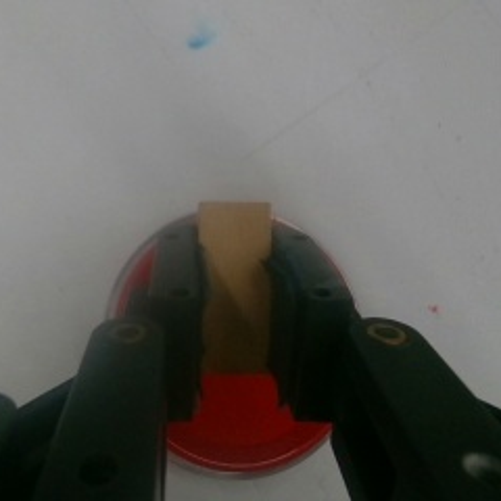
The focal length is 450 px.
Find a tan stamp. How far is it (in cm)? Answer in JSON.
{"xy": [232, 274], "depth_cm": 9.8}
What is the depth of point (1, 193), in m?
0.14
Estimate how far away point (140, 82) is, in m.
0.16
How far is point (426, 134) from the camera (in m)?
0.17
